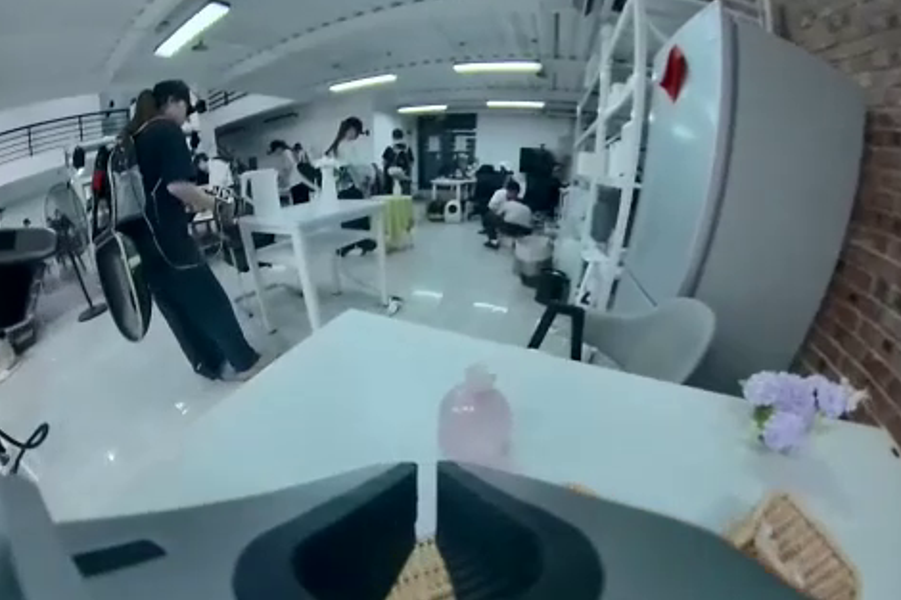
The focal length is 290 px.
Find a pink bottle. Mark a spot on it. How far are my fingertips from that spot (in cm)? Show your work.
Where the fingertips would meet: pixel (411, 452), depth ≈ 10.7 cm
Pink bottle: pixel (474, 413), depth ≈ 26.1 cm
Ahead = object depth − fingertip depth = 26.1 − 10.7 = 15.4 cm
Right of the fingertips ≈ 4.9 cm
Down from the fingertips ≈ 3.8 cm
Straight-line distance = √(ahead² + right² + down²) = √(15.4² + 4.9² + 3.8²) = 16.6 cm
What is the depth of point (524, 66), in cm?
307.4
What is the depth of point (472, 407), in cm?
26.3
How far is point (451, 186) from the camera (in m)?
5.046
